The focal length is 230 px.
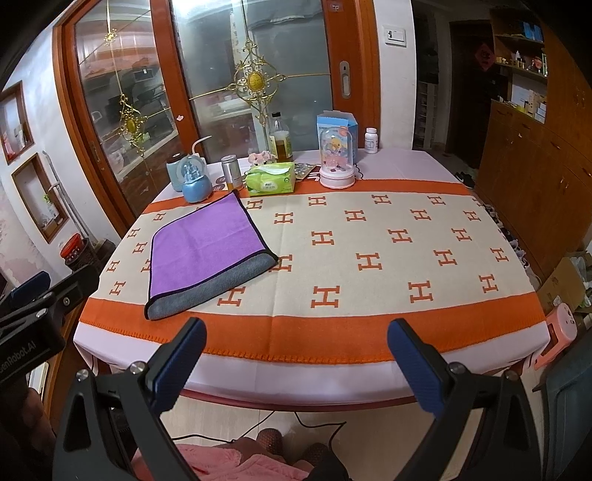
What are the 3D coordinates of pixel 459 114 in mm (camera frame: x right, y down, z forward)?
(2282, -1971, 2093)

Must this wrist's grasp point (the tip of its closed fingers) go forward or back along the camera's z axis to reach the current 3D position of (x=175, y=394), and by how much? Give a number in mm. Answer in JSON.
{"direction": "back", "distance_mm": 57}

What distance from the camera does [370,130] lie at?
75.5 cm

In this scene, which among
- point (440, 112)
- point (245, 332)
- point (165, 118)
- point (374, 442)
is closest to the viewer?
point (245, 332)

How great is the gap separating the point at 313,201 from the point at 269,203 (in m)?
0.123

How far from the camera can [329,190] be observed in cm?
62.8

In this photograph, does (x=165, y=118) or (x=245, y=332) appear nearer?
(x=245, y=332)

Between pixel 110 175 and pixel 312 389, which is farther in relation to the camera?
pixel 110 175

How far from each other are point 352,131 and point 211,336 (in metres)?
0.696

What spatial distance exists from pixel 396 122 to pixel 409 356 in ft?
3.219

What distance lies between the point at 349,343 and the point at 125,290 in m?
0.526

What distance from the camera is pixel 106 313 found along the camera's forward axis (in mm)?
394

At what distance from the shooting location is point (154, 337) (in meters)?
0.350

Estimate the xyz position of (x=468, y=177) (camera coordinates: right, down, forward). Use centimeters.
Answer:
(205.0, -92.4, 202.4)

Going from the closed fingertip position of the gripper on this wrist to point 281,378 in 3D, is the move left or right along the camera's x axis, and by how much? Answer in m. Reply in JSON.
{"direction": "left", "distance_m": 0.025}

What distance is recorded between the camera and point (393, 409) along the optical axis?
0.809 meters

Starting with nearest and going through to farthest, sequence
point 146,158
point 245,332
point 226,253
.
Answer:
point 245,332 < point 226,253 < point 146,158

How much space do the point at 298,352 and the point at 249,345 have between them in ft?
0.256

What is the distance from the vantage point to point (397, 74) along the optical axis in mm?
614

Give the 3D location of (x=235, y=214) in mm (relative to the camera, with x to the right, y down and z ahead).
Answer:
(-167, -108, 588)

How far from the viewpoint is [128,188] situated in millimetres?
1102

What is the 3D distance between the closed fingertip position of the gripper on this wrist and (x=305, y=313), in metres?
0.246

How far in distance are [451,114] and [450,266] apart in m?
3.356

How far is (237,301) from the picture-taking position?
398 mm

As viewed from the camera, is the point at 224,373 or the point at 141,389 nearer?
the point at 141,389

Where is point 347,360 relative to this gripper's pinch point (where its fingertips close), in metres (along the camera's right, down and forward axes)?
(0.073, 0.119, 0.172)

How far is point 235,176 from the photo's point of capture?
661mm
